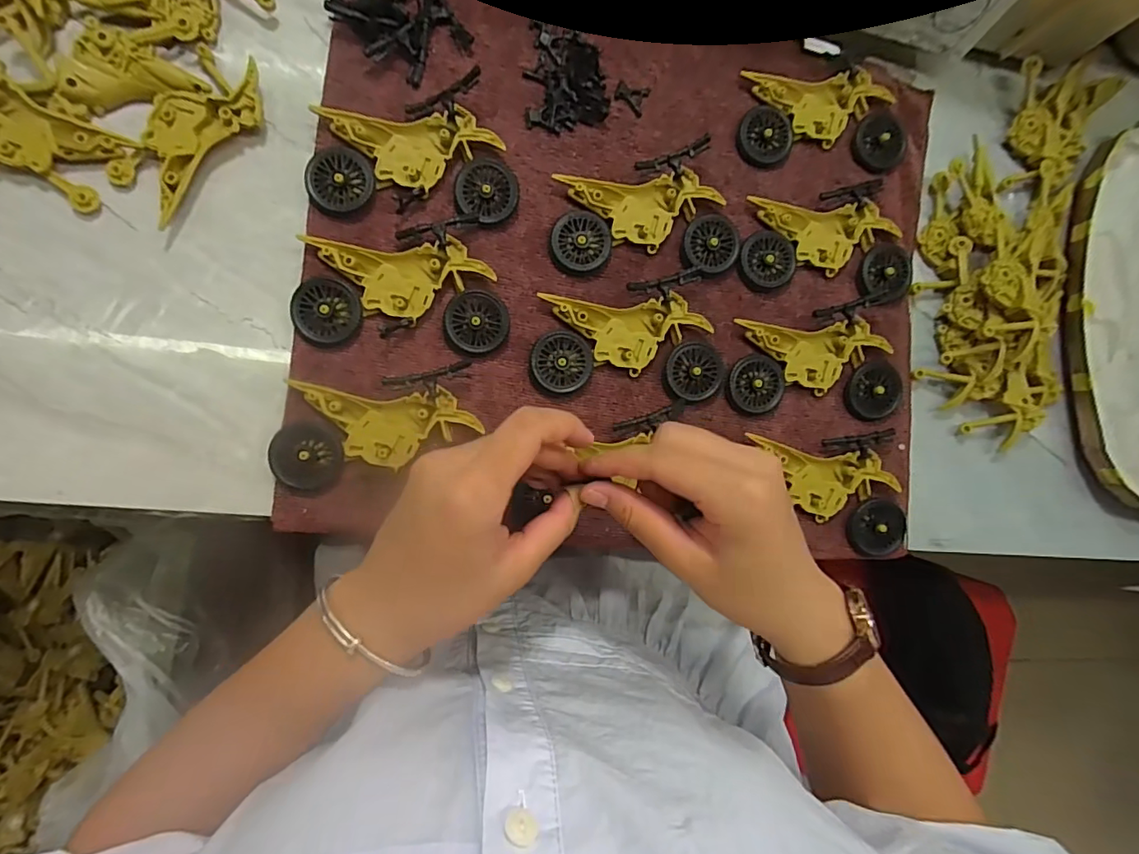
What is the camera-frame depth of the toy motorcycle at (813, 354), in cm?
33.2
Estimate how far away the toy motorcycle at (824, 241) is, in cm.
34.0
